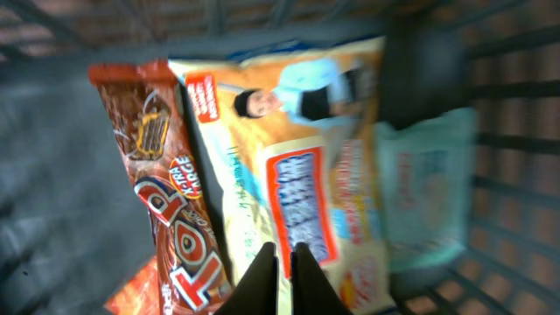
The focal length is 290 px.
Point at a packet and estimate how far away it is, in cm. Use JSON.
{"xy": [426, 151], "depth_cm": 21.3}
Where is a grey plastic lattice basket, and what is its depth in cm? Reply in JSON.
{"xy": [76, 243], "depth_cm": 20.1}
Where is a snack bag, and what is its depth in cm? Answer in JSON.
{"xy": [136, 88], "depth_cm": 17.3}
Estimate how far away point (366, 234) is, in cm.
21.7
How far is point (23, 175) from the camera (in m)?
0.19
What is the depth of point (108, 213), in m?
0.20
